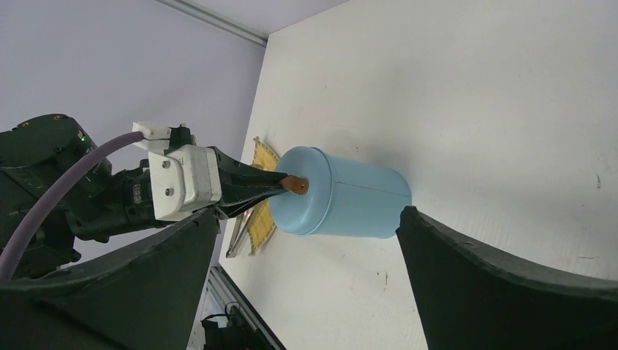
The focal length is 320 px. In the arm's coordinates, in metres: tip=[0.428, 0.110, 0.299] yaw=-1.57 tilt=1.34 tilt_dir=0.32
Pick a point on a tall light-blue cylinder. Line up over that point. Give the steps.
Tall light-blue cylinder: at (355, 200)
Spot straight below the gripper: (536, 244)
Error right in the picture ≈ -0.137 m
Error up in the picture ≈ 0.055 m
Picture right, in the arm's axes = (cos(yaw), sin(yaw)) = (cos(-1.57), sin(-1.57)) = (0.001, -1.000)
Picture up, in the arm's axes = (-sin(yaw), cos(yaw)) = (1.000, 0.001)
Move = error right × picture right + error up × picture up = -0.137 × (0.001, -1.000) + 0.055 × (1.000, 0.001) = (0.055, 0.137) m
Target = tip + move = (0.428, 0.110) + (0.055, 0.137) = (0.483, 0.247) m
Length of the move = √(0.055² + 0.137²) = 0.148 m
Lined up before the move (within 0.02 m)? 0.148 ≥ 0.02, so no
